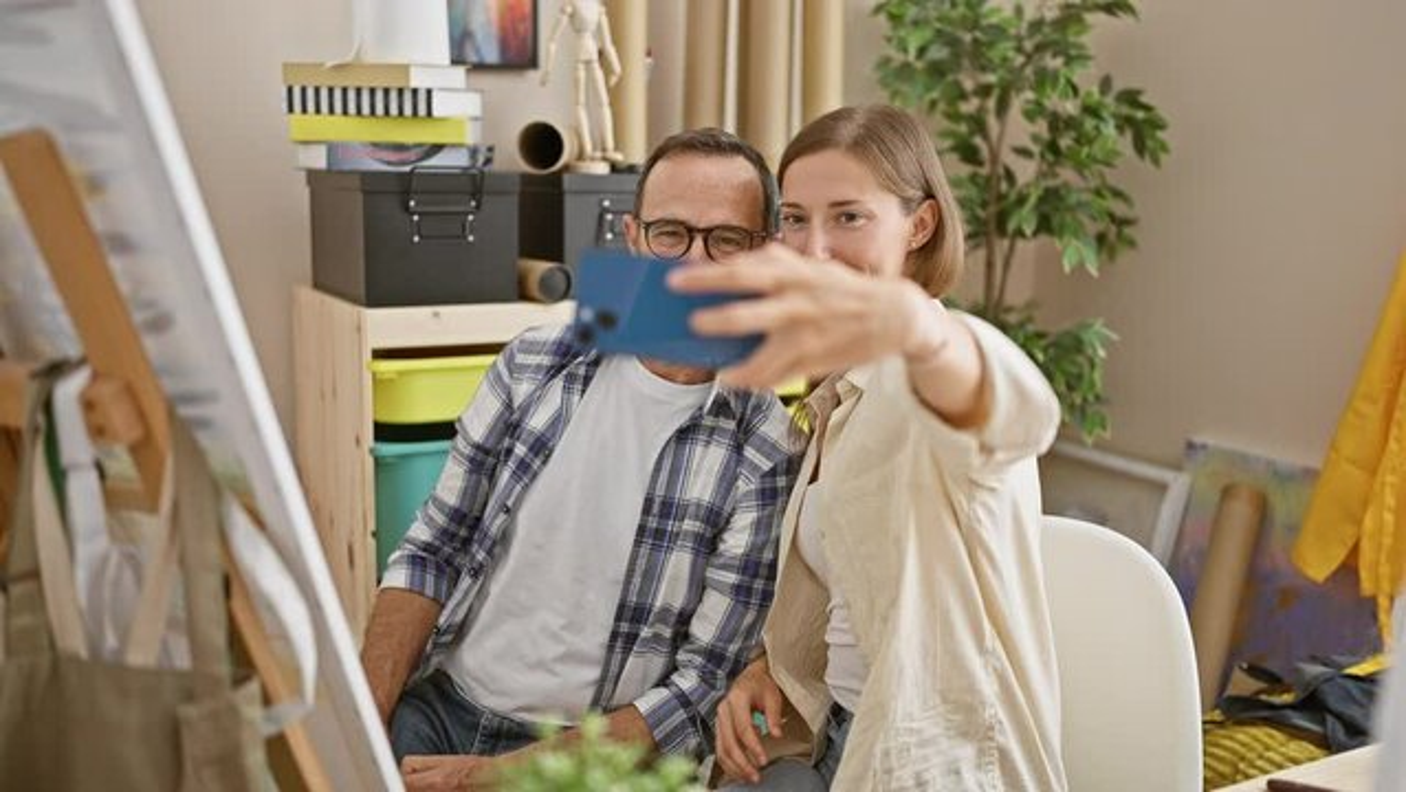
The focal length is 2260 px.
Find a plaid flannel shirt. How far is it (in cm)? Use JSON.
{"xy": [672, 540], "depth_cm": 263.6}
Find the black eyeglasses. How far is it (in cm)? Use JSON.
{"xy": [683, 238], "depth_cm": 262.4}
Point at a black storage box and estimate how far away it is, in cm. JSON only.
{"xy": [414, 236], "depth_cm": 353.1}
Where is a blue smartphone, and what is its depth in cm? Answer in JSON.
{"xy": [645, 313], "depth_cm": 182.7}
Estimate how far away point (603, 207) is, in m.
3.688
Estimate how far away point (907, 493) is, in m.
2.259
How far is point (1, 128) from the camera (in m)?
1.980
